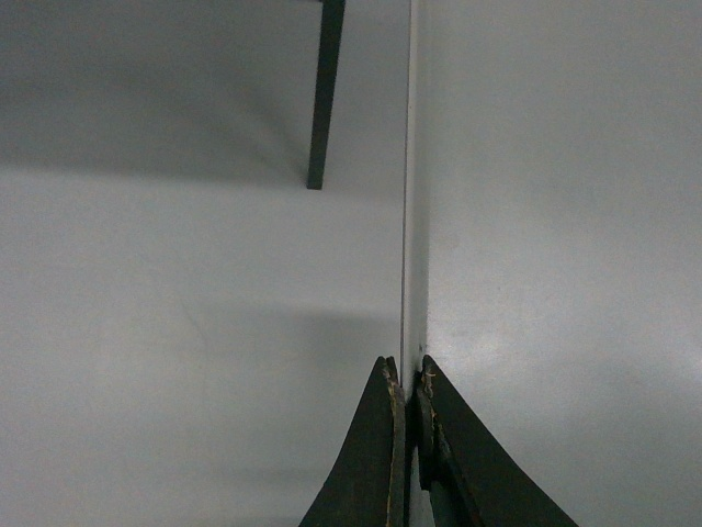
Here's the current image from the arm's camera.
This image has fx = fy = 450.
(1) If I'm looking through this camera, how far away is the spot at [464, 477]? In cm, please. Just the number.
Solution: 6.7
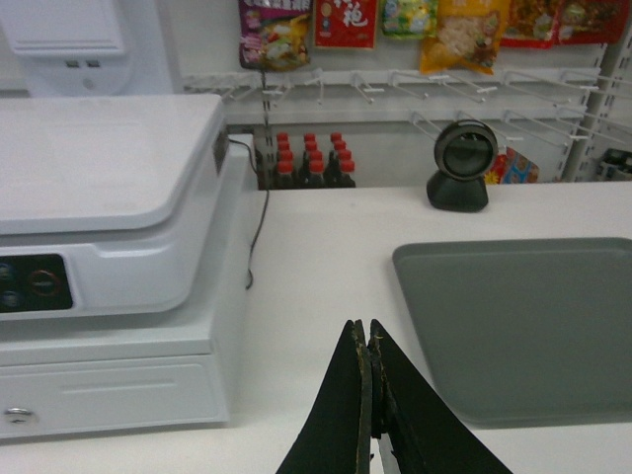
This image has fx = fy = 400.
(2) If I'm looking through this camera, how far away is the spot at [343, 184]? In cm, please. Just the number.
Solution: 87.0
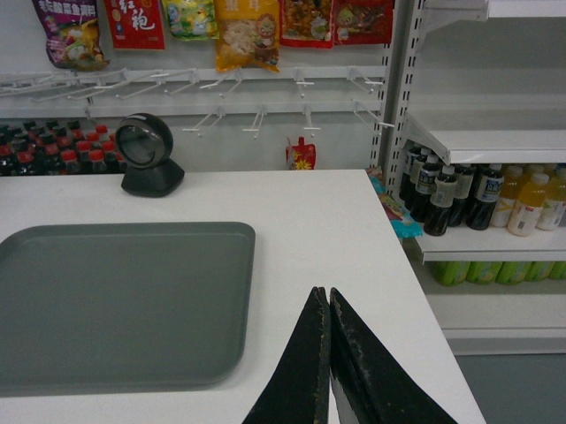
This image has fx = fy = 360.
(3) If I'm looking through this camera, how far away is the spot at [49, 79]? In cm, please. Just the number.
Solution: 98.9
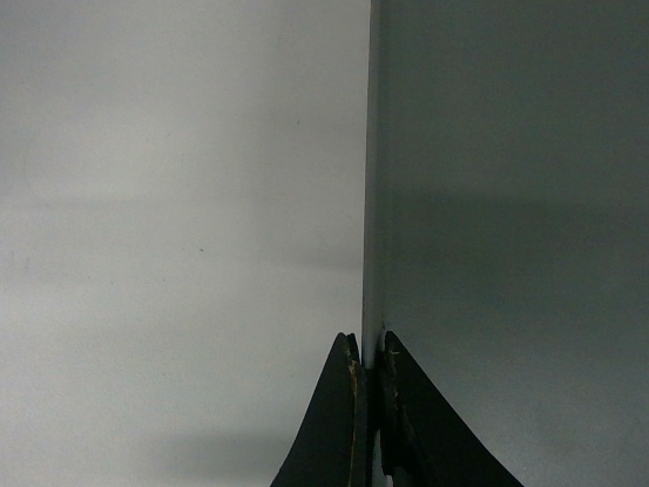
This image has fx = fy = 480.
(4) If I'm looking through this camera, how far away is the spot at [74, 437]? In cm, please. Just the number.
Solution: 18.1
